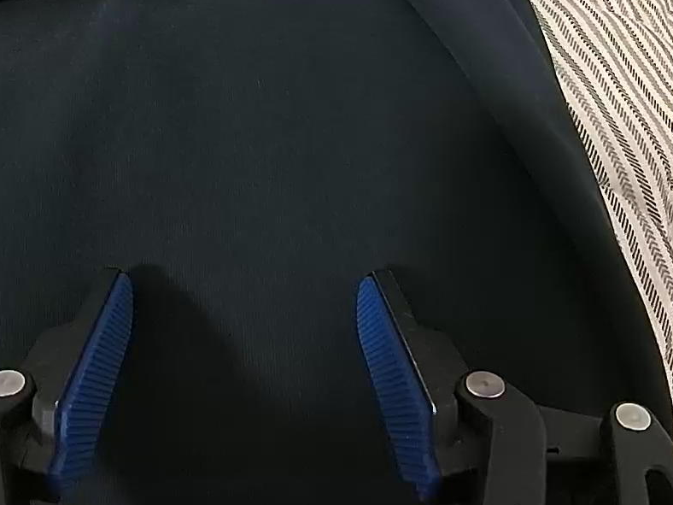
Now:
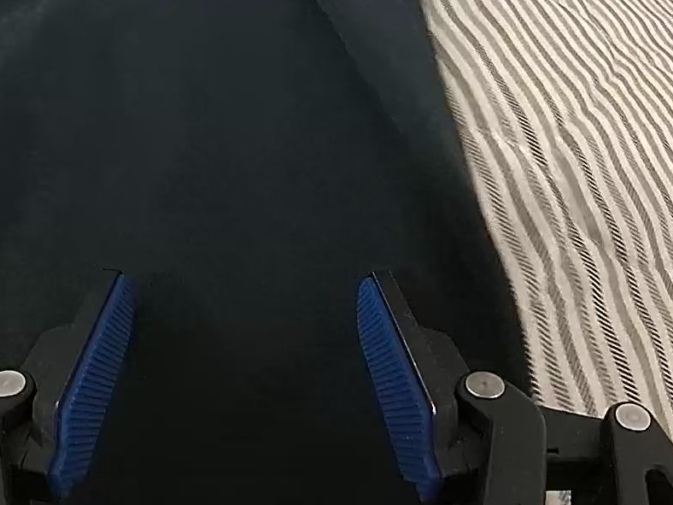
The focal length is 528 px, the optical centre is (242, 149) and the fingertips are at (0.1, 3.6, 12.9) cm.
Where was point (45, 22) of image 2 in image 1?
[102, 43]
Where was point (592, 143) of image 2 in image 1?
out of view
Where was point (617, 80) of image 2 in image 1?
out of view
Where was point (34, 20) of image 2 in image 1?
[85, 39]
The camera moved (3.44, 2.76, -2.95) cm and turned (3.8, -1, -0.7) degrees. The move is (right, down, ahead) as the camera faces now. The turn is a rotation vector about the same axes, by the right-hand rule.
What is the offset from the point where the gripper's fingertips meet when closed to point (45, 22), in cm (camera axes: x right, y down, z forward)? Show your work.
Same point in image 1: (102, 43)
Lens distortion: too large to triangulate
Depth ≈ 18.6 cm
Right of the camera ≈ -7.4 cm
Down from the camera ≈ -4.8 cm
Offset = (right, down, depth) - fingertips = (-7.4, -4.8, 18.6) - (0.1, 3.6, 12.9) = (-7.5, -8.4, 5.7) cm
Would the fingertips close on that exact spot? no
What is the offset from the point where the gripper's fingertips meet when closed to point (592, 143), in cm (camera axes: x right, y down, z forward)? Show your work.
Same point in image 1: out of view, so can't triangulate
Depth ≈ 15.6 cm
Right of the camera ≈ 12.3 cm
Down from the camera ≈ -0.2 cm
Offset = (right, down, depth) - fingertips = (12.3, -0.2, 15.6) - (0.1, 3.6, 12.9) = (12.2, -3.8, 2.7) cm
Would the fingertips close on that exact spot? no
